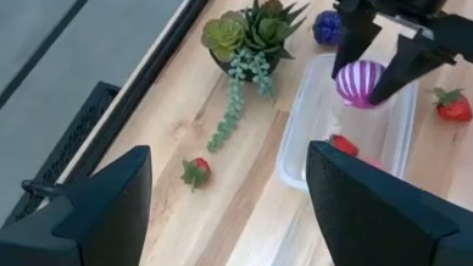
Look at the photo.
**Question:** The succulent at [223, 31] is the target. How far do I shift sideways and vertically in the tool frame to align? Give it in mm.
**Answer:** right: 31 and down: 46

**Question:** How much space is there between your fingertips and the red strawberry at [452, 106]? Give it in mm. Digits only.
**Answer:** 424

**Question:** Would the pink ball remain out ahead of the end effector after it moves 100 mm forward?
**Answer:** Yep.

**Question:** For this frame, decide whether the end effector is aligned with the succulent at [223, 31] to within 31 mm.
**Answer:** Nope.

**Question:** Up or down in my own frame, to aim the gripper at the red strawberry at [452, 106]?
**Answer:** down

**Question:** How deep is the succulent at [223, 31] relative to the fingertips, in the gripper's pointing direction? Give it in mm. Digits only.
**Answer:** 415

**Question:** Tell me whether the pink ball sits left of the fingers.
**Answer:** Nope.

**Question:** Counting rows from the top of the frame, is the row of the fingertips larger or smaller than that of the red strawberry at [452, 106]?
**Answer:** Larger.

